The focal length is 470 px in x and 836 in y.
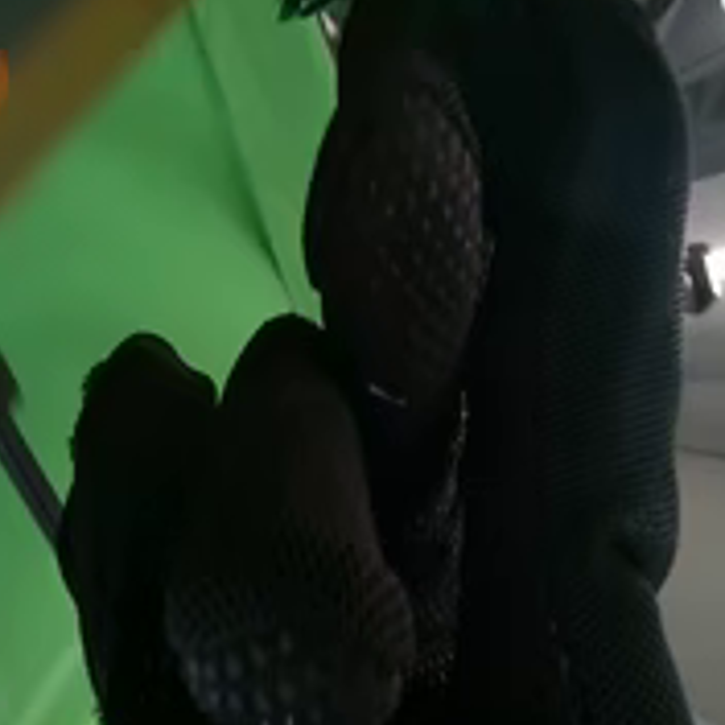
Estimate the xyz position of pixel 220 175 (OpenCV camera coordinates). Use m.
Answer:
(-0.371, -0.275, 1.201)

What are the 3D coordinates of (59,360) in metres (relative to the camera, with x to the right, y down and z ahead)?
(-0.669, -0.003, 0.993)

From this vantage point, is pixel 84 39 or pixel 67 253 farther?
pixel 67 253

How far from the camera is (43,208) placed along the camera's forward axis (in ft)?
3.169

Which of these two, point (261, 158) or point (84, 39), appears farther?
point (261, 158)

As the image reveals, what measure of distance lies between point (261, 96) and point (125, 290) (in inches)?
18.17

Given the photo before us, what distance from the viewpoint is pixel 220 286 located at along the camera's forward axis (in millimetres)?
1205

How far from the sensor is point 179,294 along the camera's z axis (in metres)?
1.146

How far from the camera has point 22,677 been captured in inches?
40.19

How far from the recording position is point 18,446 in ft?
1.177

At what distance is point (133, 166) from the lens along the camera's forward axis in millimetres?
1078

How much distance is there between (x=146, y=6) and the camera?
356 mm

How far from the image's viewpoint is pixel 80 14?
11.21 inches

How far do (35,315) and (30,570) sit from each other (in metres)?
0.335

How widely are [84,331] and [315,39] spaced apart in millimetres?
768

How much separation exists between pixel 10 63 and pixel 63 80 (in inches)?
2.63

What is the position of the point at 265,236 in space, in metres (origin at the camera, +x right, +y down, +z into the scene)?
(-0.266, -0.193, 1.269)

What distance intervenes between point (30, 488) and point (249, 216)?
36.50 inches

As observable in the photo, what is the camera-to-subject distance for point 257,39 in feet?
4.126

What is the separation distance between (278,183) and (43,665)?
0.878 metres
